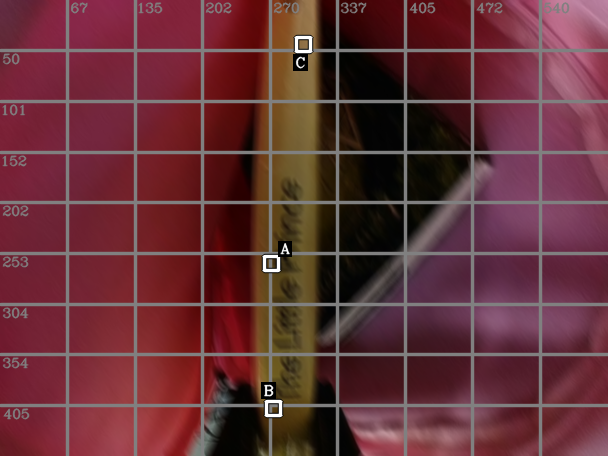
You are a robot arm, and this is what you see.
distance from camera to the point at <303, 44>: 7.1 cm
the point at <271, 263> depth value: 7.0 cm
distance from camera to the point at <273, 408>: 7.0 cm
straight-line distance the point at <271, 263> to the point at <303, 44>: 5.2 cm
